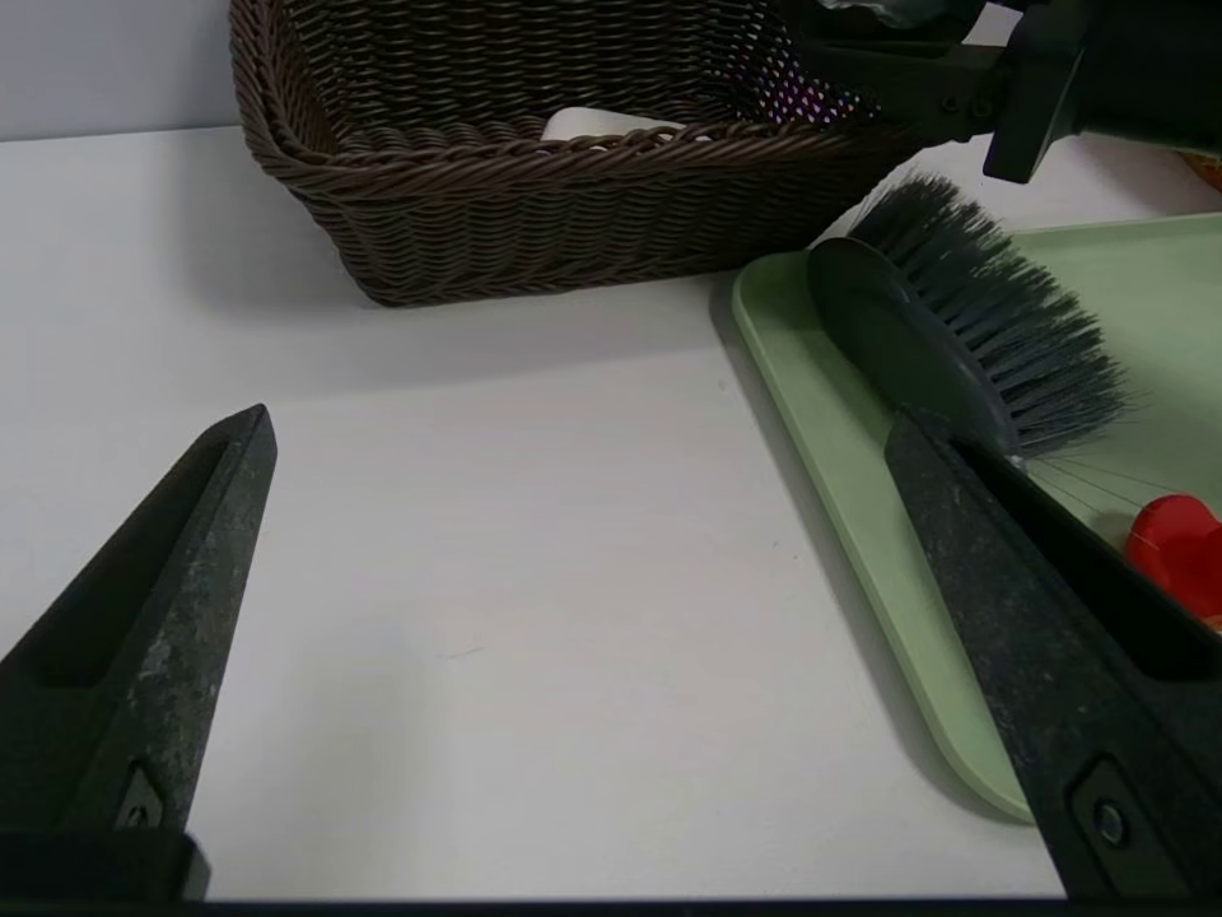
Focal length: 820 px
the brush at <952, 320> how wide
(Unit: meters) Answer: 0.082 meters
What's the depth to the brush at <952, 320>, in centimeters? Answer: 32.8 centimeters
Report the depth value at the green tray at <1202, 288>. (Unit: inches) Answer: 16.0 inches
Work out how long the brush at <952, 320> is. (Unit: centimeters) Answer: 12.8 centimeters
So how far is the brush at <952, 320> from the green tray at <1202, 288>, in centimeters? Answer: 18.9 centimeters
